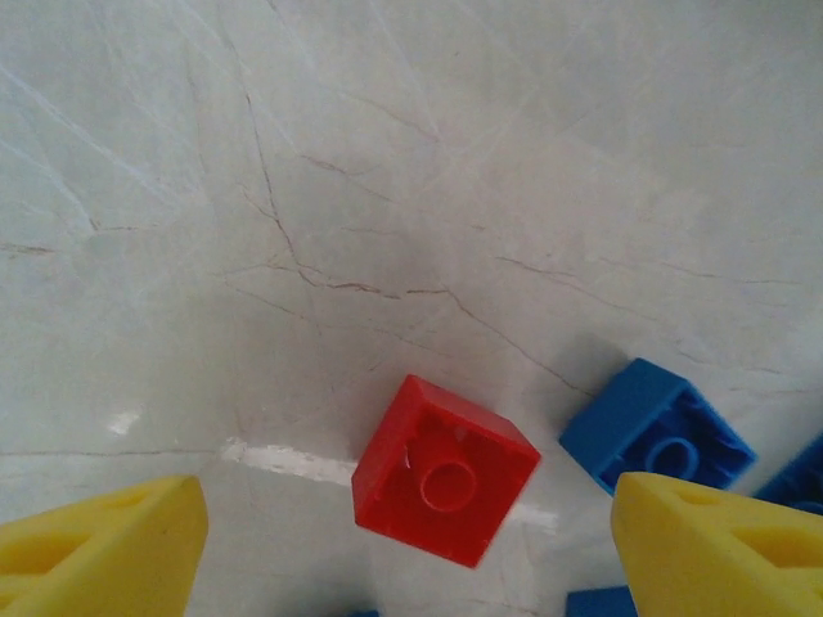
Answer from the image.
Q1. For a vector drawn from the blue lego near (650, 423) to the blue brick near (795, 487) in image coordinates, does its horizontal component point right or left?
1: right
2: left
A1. 1

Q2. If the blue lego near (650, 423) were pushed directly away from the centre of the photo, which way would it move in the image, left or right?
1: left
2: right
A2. 2

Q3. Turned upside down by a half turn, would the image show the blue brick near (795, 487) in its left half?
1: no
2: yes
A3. 2

